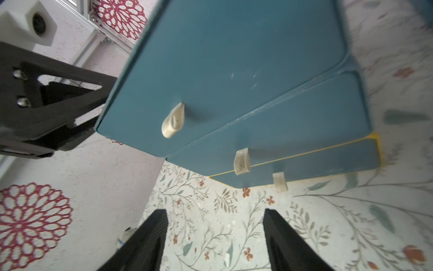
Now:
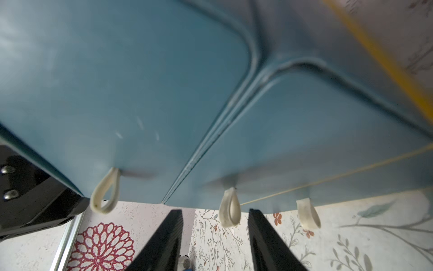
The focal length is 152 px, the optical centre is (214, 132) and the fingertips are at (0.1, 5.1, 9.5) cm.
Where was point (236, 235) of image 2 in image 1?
[202, 207]
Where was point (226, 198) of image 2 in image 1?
[242, 155]
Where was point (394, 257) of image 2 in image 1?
[323, 212]
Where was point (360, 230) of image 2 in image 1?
[306, 198]
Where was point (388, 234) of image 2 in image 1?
[322, 199]
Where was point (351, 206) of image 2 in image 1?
[303, 183]
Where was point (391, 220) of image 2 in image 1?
[325, 191]
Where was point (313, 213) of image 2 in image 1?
[285, 181]
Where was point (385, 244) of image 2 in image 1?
[319, 205]
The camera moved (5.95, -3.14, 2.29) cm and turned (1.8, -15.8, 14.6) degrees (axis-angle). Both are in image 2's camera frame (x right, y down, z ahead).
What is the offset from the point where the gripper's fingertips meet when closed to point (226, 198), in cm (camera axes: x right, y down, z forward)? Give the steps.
Same point in image 1: (242, 155)
Lens distortion: small
Corrected for the turn = (242, 155) rotated by (-1.8, 15.8, -14.6) degrees = (295, 148)
Disparity in x = 295 - 226 = 69 px
Pixels from centre = 295 - 214 = 81 px
Depth = (focal length * move right - pixels from centre * move ahead) / disparity = (152 * 5.95 - 81 * 2.29) / 69 = (904.4 - 185.49) / 69 = 718.91 / 69 = 10.4 cm
Right of the camera ≈ 0.8 cm
Down from the camera ≈ 4.2 cm
From the fingertips = (right, down, depth) - fingertips = (0.8, 4.2, 10.4) - (0.1, 5.1, 9.5) = (0.7, -0.9, 0.9) cm
Between the fingers? maybe
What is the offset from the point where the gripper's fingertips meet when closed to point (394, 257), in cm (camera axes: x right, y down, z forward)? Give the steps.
Same point in image 1: (323, 212)
Lens distortion: small
Corrected for the turn = (323, 212) rotated by (-1.8, 15.8, -14.6) degrees = (434, 199)
Disparity in y = 199 - 257 = -58 px
Pixels from centre = 199 - 132 = 67 px
Depth = (focal length * move down - pixels from centre * move ahead) / disparity = (152 * (-3.14) - 67 * 2.29) / (-58) = (-477.28 - 153.43) / (-58) = -630.71 / (-58) = 10.9 cm
Right of the camera ≈ 13.0 cm
Down from the camera ≈ 8.4 cm
From the fingertips = (right, down, depth) - fingertips = (13.0, 8.4, 10.9) - (0.1, 5.1, 9.5) = (12.9, 3.3, 1.4) cm
Between the fingers? no
